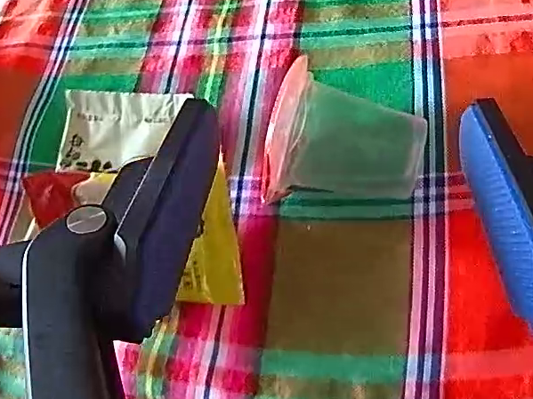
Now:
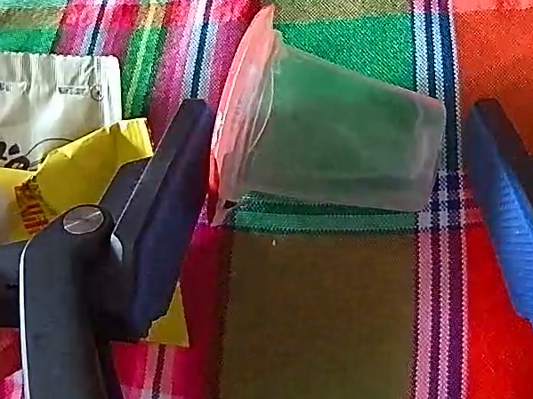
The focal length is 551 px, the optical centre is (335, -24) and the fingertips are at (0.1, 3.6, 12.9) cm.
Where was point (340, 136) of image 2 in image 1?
[357, 149]
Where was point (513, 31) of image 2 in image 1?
[489, 71]
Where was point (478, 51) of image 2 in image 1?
[461, 86]
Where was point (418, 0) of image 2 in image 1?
[417, 49]
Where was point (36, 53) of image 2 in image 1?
[124, 92]
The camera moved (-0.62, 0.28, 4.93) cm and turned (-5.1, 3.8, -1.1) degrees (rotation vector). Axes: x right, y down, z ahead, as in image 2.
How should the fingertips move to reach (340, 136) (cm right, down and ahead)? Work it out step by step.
In image 1: (357, 149)
Lens distortion: small
Without the rotation = (357, 149) rotated by (5.1, -3.8, 1.1) degrees = (318, 96)
Shift in y = 96 − 136 = -40 px
Pixels from centre = 96 − (-24) = 120 px
Depth = (focal length × move down − pixels from centre × move ahead) ÷ shift = (551 × 0.28 − 120 × 4.93) ÷ (-40) = (154.28 − 591.6) ÷ (-40) = -437.32 ÷ (-40) = 10.9 cm
Right of the camera = (x − centre x) × depth ÷ focal length = (340 − 335) × 10.9 ÷ 551 = 0.1 cm
Down from the camera = (y − centre y) × depth ÷ focal length = (136 − (-24)) × 10.9 ÷ 551 = 3.2 cm
Offset = (right, down, depth) − fingertips = (0.1, 3.2, 10.9) − (0.1, 3.6, 12.9) = (0.0, -0.4, -2.0) cm
If I closed now, would that point be between the fingertips? yes
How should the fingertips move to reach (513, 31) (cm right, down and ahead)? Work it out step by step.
In image 1: (489, 71)
Lens distortion: small
Without the rotation = (489, 71) rotated by (5.1, -3.8, 1.1) degrees = (447, 23)
Shift in x = 447 − 513 = -66 px
Pixels from centre = 447 − 335 = 112 px
Depth = (focal length × move right − pixels from centre × move ahead) ÷ shift = (551 × (-0.62) − 112 × 4.93) ÷ (-66) = (-341.62 − 552.16) ÷ (-66) = -893.78 ÷ (-66) = 13.5 cm
Right of the camera ≈ 4.6 cm
Down from the camera ≈ 1.4 cm
Offset = (right, down, depth) − fingertips = (4.6, 1.4, 13.5) − (0.1, 3.6, 12.9) = (4.5, -2.2, 0.6) cm
If I closed now, would that point be between the fingertips? no
